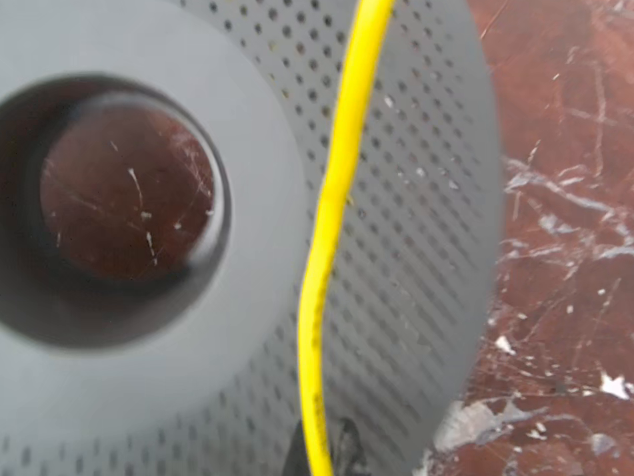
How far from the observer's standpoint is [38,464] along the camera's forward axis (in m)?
0.095

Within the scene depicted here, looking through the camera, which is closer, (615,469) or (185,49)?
(185,49)

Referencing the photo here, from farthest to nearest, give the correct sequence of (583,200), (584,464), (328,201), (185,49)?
(583,200) > (584,464) > (185,49) > (328,201)

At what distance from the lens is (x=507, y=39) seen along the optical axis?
241 millimetres

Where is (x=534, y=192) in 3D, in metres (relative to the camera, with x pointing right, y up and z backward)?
(0.107, 0.021, -0.221)

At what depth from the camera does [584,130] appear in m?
0.232

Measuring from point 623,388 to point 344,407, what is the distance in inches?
6.37

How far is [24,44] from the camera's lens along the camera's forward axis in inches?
3.54

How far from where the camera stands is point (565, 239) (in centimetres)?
21.6

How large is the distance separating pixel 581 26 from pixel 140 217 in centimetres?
25.9

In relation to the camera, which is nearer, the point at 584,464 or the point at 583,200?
the point at 584,464

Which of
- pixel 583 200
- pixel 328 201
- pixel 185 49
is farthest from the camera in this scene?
pixel 583 200

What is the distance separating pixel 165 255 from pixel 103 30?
0.372 ft

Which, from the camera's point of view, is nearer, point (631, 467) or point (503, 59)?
point (631, 467)

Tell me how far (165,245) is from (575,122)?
0.214m

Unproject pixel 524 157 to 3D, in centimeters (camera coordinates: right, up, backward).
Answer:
(10.5, 3.9, -22.5)

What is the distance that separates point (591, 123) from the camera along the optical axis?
9.19 inches

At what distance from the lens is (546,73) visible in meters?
0.238

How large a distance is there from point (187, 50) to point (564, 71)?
0.728ft

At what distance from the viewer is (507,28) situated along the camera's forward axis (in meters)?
0.243

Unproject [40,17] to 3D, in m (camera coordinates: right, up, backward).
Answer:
(-0.058, 0.043, -0.090)

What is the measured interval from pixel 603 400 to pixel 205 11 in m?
0.213

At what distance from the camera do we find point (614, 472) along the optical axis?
195 millimetres
